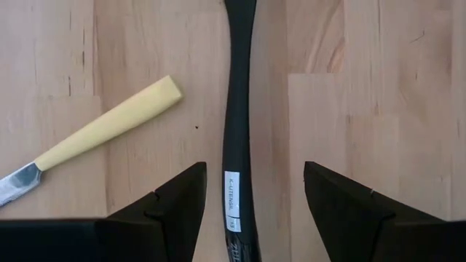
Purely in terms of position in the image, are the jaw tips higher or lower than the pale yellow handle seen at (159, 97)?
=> lower
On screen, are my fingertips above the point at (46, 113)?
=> no
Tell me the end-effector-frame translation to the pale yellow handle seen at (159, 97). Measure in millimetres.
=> left by 63 millimeters, then up by 23 millimeters, then forward by 64 millimeters
